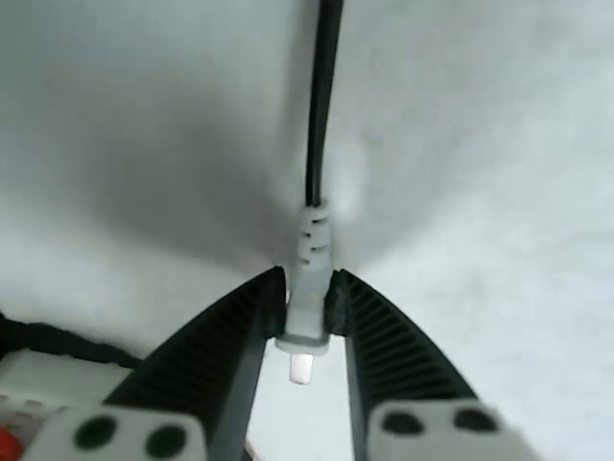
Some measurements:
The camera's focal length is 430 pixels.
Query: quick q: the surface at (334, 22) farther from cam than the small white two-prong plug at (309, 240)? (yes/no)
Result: no
